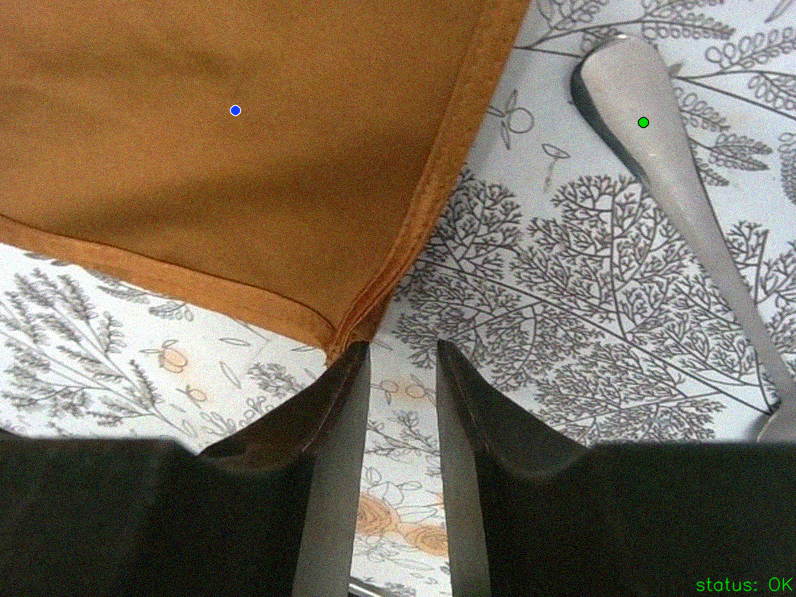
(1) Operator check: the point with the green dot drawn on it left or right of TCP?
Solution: right
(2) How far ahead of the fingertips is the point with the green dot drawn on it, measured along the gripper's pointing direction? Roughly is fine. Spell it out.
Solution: sixteen millimetres
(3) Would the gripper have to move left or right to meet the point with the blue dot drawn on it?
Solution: left
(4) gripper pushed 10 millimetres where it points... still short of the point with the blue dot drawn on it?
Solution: yes
